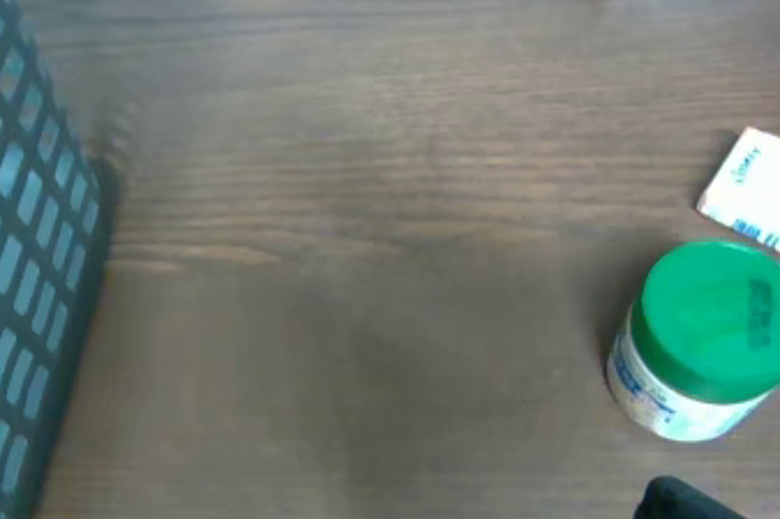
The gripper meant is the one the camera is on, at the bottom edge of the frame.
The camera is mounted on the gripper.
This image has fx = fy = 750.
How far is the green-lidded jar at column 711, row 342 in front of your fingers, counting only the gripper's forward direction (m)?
About 0.186 m.
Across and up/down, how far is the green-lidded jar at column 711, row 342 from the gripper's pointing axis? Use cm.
Right: 16.5 cm; down: 9.4 cm.
